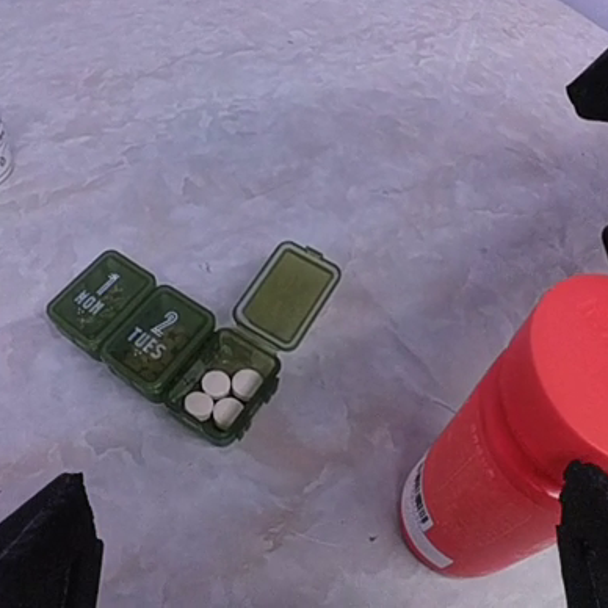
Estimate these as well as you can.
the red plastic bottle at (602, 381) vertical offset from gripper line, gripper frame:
Up by 15 millimeters
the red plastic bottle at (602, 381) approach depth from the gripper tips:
15 millimeters
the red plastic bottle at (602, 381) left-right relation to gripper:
Right
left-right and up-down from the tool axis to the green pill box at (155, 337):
Left by 60 millimeters and down by 32 millimeters
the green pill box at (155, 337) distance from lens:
192 millimeters
